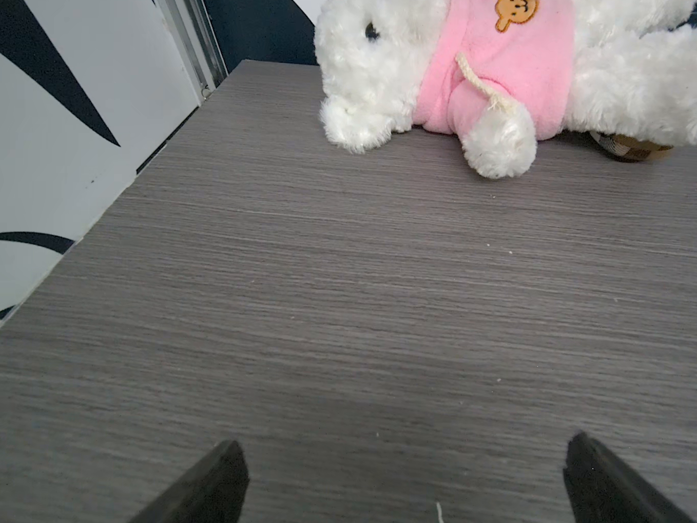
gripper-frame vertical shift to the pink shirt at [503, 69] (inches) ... 4 up
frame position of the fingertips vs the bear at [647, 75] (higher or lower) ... lower
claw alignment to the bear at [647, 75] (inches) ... 6 right / 4 up
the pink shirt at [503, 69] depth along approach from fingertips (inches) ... 9
